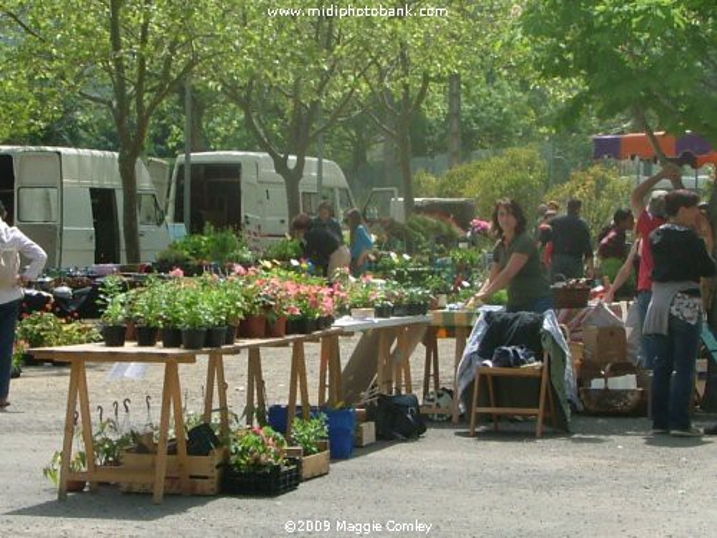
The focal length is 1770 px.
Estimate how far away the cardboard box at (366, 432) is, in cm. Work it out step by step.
Edge pixels: (365, 421), (365, 446)
Actual size ~ 17.5 cm
Apparent size = 446 - 421 = 25 px
Distance from the camera = focal length * actual size / apparent size = 1770 * 17.5 / 25 = 1239.0 cm
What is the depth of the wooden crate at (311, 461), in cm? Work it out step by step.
Edge pixels: (286, 453), (329, 445)
Actual size ~ 26.2 cm
Apparent size = sqrt((329 - 286)**2 + (453 - 445)**2) = 44 px
Distance from the camera = focal length * actual size / apparent size = 1770 * 26.2 / 44 = 1054.0 cm
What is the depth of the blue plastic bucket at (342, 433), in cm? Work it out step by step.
Edge pixels: (339, 408), (344, 459)
Actual size ~ 33.9 cm
Apparent size = sqrt((344 - 339)**2 + (459 - 408)**2) = 51 px
Distance from the camera = focal length * actual size / apparent size = 1770 * 33.9 / 51 = 1176.5 cm
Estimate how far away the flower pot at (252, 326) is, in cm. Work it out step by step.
Edge pixels: (238, 327), (266, 327)
Actual size ~ 16.9 cm
Apparent size = 266 - 238 = 28 px
Distance from the camera = focal length * actual size / apparent size = 1770 * 16.9 / 28 = 1068.3 cm
